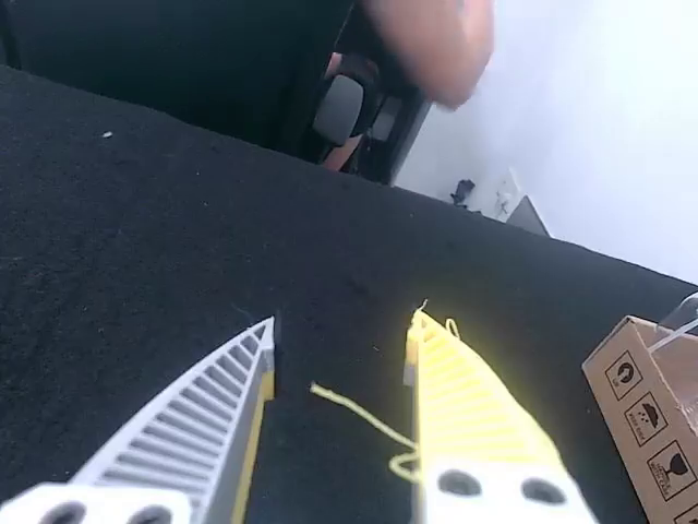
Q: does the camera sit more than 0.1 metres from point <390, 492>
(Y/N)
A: Y.
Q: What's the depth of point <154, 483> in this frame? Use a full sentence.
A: The photo places point <154, 483> at a depth of 0.077 metres.
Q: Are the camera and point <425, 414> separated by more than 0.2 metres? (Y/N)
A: N.
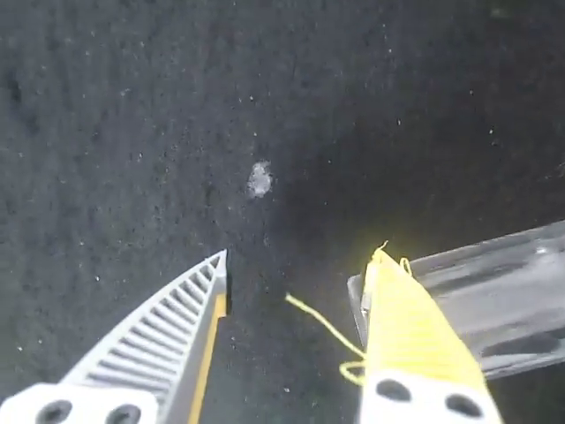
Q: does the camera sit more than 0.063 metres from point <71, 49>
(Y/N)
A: Y.
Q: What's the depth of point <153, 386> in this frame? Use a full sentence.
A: The photo places point <153, 386> at a depth of 0.078 metres.
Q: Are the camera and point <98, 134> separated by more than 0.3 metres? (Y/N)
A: N.
